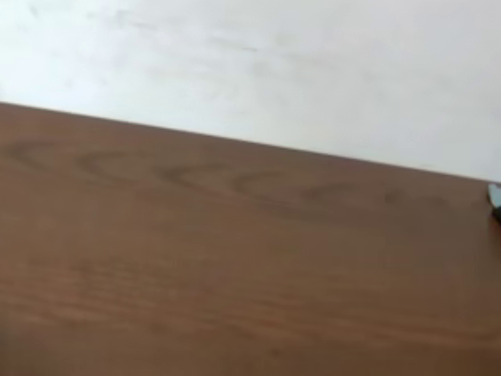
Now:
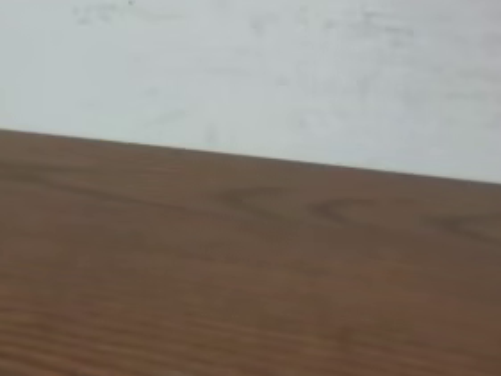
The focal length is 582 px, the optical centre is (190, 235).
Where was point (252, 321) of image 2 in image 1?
[25, 260]
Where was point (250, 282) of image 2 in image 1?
[25, 229]
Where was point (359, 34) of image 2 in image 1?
[114, 25]
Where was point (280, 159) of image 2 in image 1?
[56, 110]
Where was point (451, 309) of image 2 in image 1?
[156, 243]
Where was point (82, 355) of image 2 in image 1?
out of view
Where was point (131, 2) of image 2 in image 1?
out of view
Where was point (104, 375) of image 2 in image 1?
out of view
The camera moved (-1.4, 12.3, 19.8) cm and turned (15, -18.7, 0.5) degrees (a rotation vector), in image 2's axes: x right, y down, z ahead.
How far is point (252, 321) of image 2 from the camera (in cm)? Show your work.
Same point in image 1: (25, 260)
Lens distortion: small
With the camera's turn undone = (25, 260) rotated by (-15, 18.7, -0.5) degrees = (218, 416)
Disparity in y = 416 - 321 = 95 px
Pixels from centre = 416 - 235 = 181 px
Depth = (focal length * move down - pixels from centre * move ahead) / disparity = (582 * 12.3 - 181 * 19.8) / 95 = (7158.6 - 3583.8) / 95 = 3574.8 / 95 = 37.6 cm
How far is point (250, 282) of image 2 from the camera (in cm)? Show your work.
Same point in image 1: (25, 229)
Lens distortion: small
With the camera's turn undone = (25, 229) rotated by (-15, 18.7, -0.5) degrees = (219, 384)
Disparity in y = 384 - 282 = 102 px
Pixels from centre = 384 - 235 = 149 px
Depth = (focal length * move down - pixels from centre * move ahead) / disparity = (582 * 12.3 - 149 * 19.8) / 102 = (7158.6 - 2950.2) / 102 = 4208.4 / 102 = 41.3 cm
